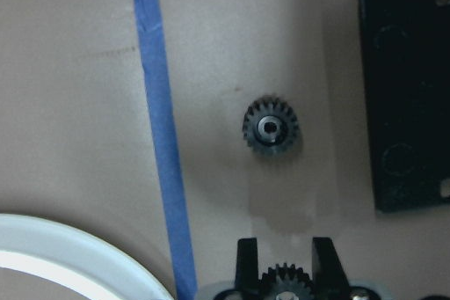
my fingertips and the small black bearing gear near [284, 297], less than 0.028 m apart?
Yes.
